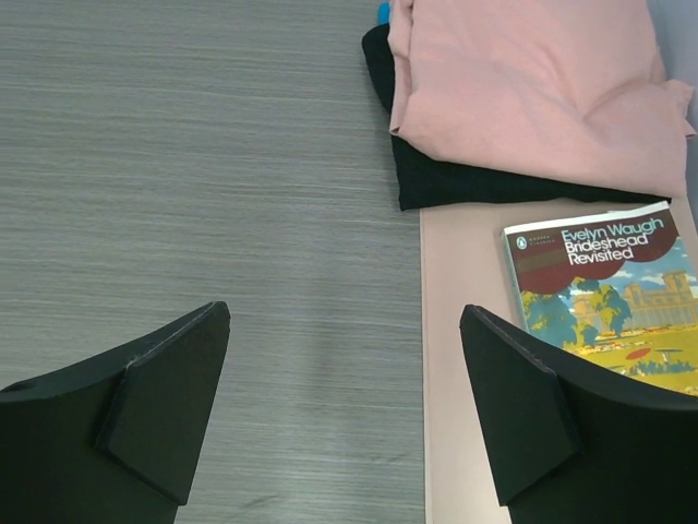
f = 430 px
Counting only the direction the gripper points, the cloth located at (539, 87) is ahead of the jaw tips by 26.5 cm.
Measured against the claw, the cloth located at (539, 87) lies right.
